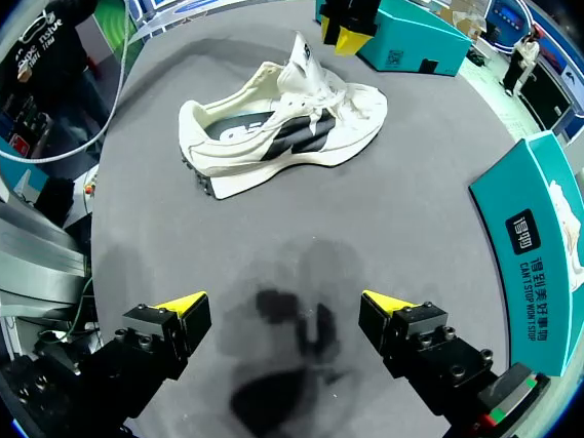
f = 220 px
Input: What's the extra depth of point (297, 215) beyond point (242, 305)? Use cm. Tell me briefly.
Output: Roughly 3.5 centimeters farther from the camera.
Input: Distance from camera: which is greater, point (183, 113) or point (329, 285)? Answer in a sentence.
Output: Point (329, 285) is the farther one.
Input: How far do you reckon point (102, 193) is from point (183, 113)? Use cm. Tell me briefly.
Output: Close to 26.7 centimeters.
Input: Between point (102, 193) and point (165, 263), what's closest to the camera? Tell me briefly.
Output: Point (165, 263).
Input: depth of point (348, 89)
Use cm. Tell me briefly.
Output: About 24.7 centimeters from the camera.
